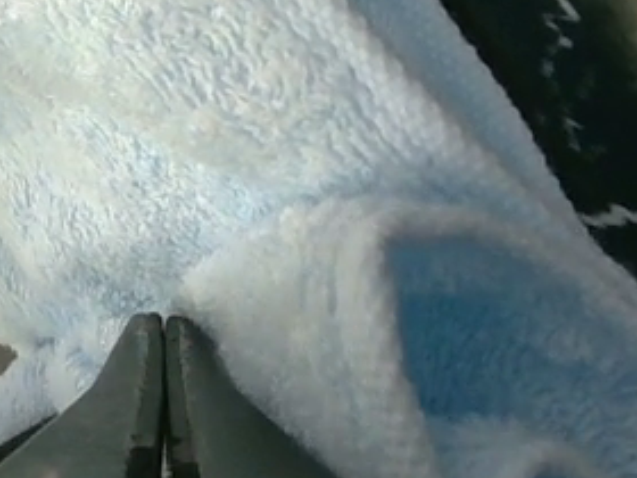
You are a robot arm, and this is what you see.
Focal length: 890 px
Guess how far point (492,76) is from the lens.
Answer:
10.4 centimetres
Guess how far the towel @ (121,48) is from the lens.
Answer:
12.1 centimetres
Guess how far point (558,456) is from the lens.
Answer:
9.7 centimetres
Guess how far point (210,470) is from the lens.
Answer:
8.2 centimetres
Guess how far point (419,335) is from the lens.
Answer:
10.3 centimetres
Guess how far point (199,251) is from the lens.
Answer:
13.0 centimetres
